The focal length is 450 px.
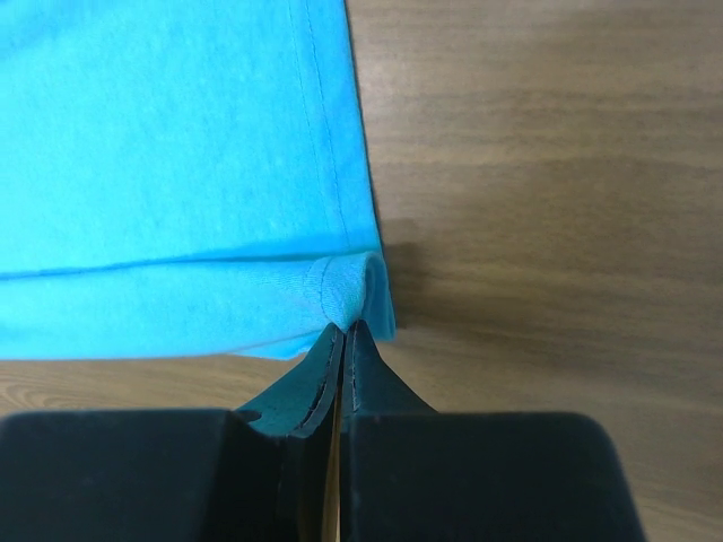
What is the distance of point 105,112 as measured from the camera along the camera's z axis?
0.180 meters

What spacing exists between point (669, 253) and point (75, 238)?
0.245 meters

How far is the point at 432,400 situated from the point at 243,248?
95mm

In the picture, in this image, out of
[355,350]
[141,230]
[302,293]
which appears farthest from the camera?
[141,230]

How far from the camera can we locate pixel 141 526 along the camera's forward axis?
0.029 m

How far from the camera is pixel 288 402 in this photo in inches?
3.21

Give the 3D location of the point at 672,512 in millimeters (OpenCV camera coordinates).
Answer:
(105, 81, 150)

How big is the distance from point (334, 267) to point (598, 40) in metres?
0.100

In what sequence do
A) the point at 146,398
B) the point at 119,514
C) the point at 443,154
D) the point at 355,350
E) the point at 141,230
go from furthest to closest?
1. the point at 146,398
2. the point at 141,230
3. the point at 443,154
4. the point at 355,350
5. the point at 119,514

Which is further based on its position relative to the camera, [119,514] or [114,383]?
[114,383]

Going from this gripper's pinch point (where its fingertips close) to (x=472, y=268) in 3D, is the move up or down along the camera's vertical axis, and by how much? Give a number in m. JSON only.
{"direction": "up", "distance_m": 0.021}

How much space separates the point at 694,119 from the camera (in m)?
0.111

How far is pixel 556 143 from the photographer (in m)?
0.125

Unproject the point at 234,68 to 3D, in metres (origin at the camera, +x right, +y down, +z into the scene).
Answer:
(-0.044, -0.071, 0.152)

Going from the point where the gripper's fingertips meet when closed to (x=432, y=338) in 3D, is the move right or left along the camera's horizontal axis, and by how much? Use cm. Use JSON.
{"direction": "right", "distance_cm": 3.0}

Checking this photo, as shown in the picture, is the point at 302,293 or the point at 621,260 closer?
the point at 621,260

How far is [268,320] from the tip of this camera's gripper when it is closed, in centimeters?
4.3

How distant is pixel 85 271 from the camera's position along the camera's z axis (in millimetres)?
223

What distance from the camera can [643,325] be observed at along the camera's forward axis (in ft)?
0.434

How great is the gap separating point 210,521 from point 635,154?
0.131 m

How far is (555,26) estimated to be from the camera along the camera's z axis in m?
0.115

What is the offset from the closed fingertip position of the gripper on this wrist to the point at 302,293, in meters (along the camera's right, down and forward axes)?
(-0.017, -0.012, 0.015)

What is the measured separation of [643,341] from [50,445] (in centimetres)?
14.8

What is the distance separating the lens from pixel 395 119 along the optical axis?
139 mm

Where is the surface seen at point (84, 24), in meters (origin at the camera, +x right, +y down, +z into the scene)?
(-0.106, -0.095, 0.168)

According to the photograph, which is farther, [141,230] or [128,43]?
[141,230]

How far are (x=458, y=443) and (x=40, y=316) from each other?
0.915ft
